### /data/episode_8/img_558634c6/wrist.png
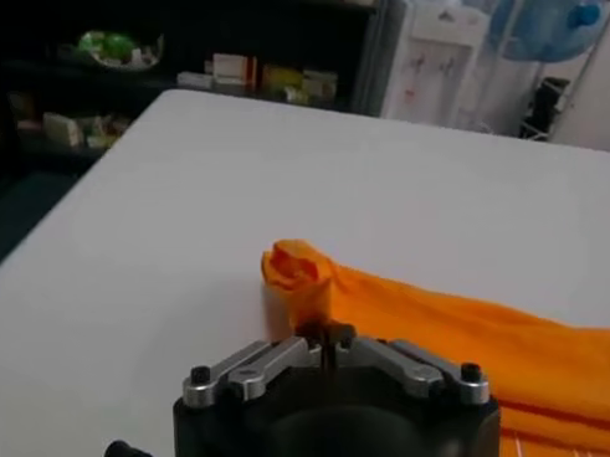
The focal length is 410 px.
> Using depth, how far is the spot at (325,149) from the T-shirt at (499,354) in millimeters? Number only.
310
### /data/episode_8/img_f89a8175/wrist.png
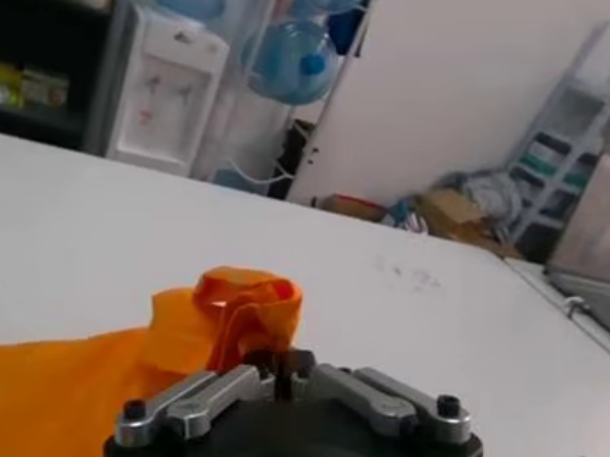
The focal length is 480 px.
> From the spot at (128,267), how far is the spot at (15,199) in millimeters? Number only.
144
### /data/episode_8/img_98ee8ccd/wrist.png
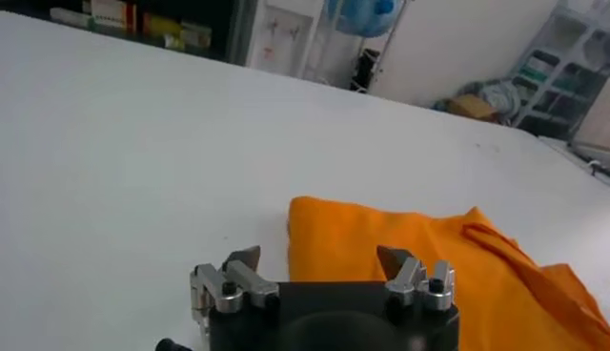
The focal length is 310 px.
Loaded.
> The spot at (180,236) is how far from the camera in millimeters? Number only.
245
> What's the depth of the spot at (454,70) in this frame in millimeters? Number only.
2276
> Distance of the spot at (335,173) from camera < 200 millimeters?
No
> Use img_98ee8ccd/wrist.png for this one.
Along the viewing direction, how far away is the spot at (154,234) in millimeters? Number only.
239
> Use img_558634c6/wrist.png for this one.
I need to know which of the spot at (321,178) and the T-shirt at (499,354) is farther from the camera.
spot at (321,178)
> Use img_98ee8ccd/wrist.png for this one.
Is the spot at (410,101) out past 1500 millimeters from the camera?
Yes
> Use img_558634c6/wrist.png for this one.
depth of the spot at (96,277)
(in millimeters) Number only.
279
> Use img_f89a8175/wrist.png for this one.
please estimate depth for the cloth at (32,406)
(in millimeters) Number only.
258
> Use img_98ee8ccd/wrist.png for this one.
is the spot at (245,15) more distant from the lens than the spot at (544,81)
No
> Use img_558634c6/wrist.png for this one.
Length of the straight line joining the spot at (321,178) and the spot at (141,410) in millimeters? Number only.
295
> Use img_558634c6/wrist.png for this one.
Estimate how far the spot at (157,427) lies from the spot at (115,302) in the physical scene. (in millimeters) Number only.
94
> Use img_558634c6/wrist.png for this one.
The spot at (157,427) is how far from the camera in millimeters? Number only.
203
